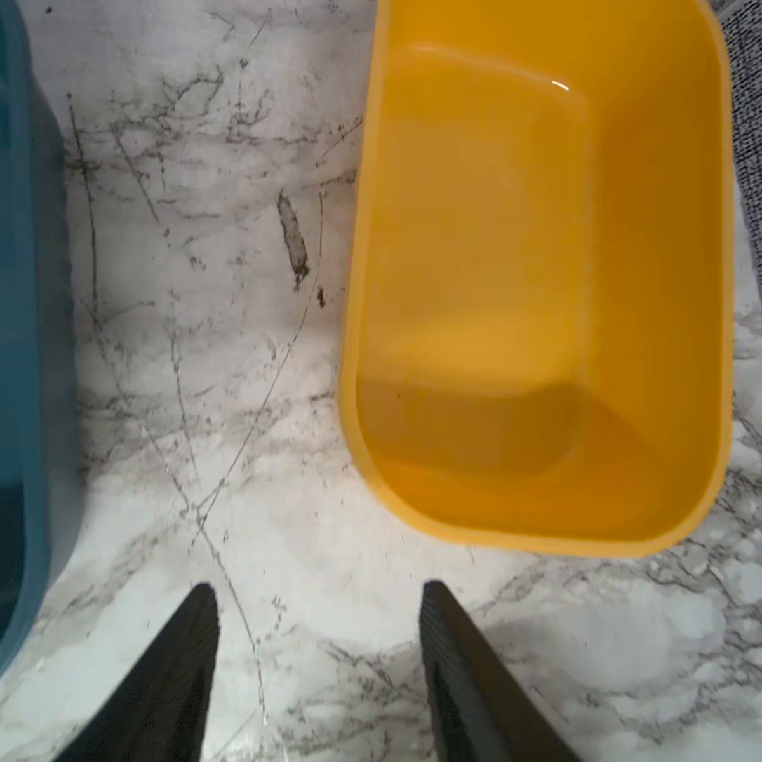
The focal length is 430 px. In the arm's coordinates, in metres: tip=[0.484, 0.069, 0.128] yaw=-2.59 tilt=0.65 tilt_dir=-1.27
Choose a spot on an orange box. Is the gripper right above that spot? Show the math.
Orange box: at (540, 296)
Spot straight below the gripper: (285, 528)
Gap right in the picture ≈ 0.137 m
Gap up in the picture ≈ 0.112 m
Picture right, in the arm's axes = (cos(yaw), sin(yaw)) = (cos(-2.59), sin(-2.59)) = (-0.852, -0.524)
Picture up, in the arm's axes = (-sin(yaw), cos(yaw)) = (0.524, -0.852)
Move = gap right × picture right + gap up × picture up = 0.137 × (-0.852, -0.524) + 0.112 × (0.524, -0.852) = (-0.058, -0.167) m
Target = tip + move = (0.484, 0.069) + (-0.058, -0.167) = (0.426, -0.098) m
Distance to move = √((-0.058)² + (-0.167)²) = 0.177 m
Lined up (within 0.02 m)? 0.177 ≥ 0.02, so no
